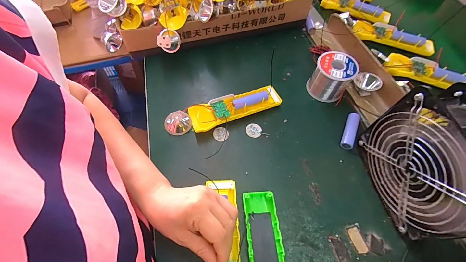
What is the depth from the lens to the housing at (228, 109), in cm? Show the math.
Edges: (191, 121), (277, 92)
Physical span across the line of sight ≈ 16.1 cm
Span in pixels = √((277 - 191)² + (121 - 92)²) = 91 px
Focal length ≈ 230 px
Distance = focal length × physical span / span in pixels = 230 × 16.1 / 91 = 40.7 cm
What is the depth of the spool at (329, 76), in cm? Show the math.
Edges: (347, 54), (315, 99)
Physical span across the line of sight ≈ 10.3 cm
Span in pixels = √((347 - 315)² + (99 - 54)²) = 55 px
Distance = focal length × physical span / span in pixels = 230 × 10.3 / 55 = 43.1 cm
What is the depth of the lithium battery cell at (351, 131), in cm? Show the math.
Edges: (355, 112), (345, 149)
Physical span across the line of sight ≈ 6.4 cm
Span in pixels = √((355 - 345)² + (149 - 112)²) = 38 px
Distance = focal length × physical span / span in pixels = 230 × 6.4 / 38 = 38.7 cm
